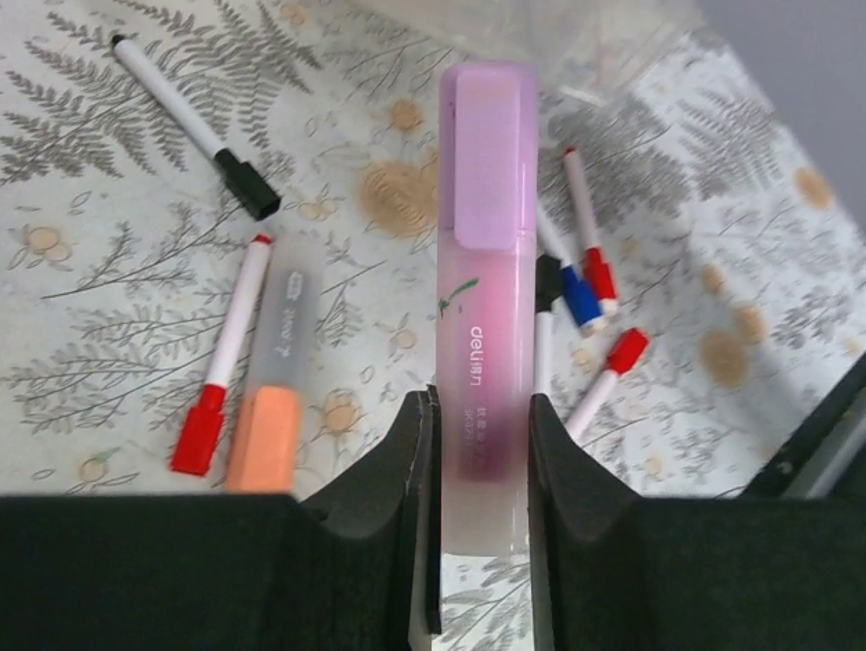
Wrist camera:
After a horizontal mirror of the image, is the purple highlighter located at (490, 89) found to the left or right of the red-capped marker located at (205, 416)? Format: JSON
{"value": "left"}
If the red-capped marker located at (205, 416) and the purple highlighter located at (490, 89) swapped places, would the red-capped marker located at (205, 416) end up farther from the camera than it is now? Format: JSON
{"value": "no"}
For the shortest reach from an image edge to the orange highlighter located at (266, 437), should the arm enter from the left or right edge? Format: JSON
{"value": "left"}
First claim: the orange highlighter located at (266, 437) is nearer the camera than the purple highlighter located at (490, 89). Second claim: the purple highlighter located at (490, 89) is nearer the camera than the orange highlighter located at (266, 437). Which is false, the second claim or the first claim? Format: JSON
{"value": "the first claim"}
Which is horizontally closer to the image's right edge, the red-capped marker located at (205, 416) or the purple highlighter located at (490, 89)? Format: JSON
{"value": "the purple highlighter"}
